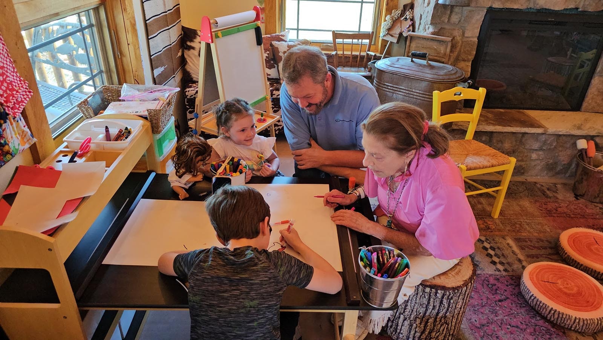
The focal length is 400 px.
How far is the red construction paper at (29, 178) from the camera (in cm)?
125.6
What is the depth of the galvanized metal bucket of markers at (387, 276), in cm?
115.4
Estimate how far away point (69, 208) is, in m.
1.18
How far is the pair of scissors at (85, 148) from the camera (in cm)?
146.7
